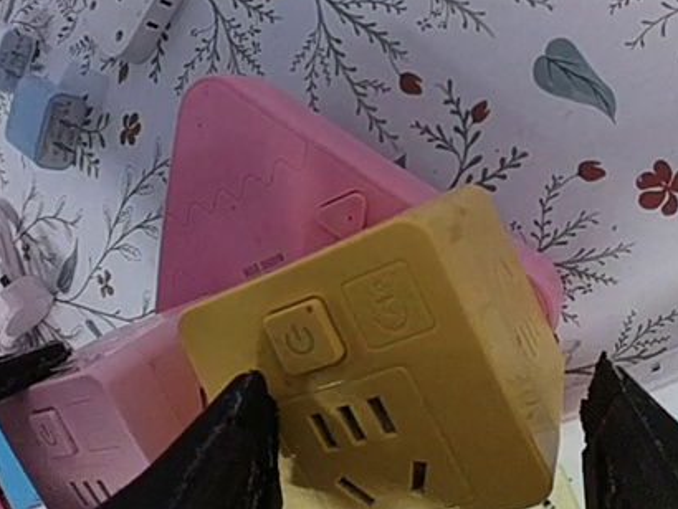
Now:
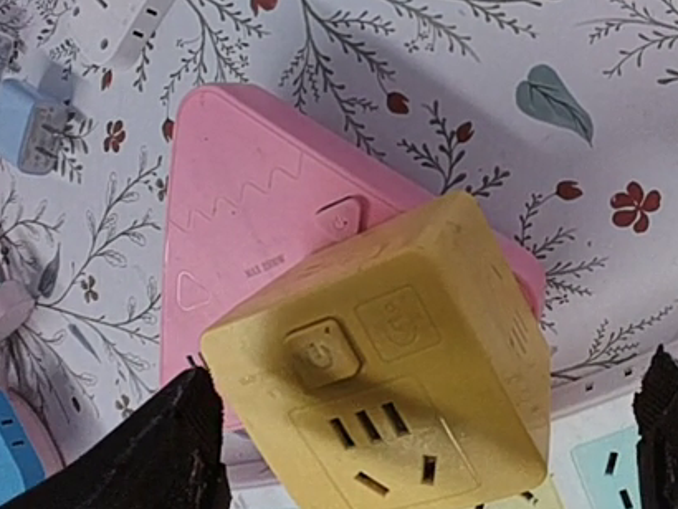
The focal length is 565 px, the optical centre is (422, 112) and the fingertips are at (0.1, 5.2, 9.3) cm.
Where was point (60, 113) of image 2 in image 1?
[78, 107]
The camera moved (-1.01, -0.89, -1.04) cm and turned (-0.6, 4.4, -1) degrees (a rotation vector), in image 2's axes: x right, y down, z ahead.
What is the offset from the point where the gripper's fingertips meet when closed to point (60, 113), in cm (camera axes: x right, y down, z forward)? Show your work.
In image 1: (78, 107)
Lens distortion: too large to triangulate
Depth by eye ≈ 25.8 cm
Right of the camera ≈ -19.3 cm
Down from the camera ≈ 0.0 cm
From the fingertips = (right, down, depth) - fingertips = (-19.3, 0.0, 25.8) - (0.1, 5.2, 9.3) = (-19.4, -5.2, 16.5) cm
Is that point where the fingertips would close? no
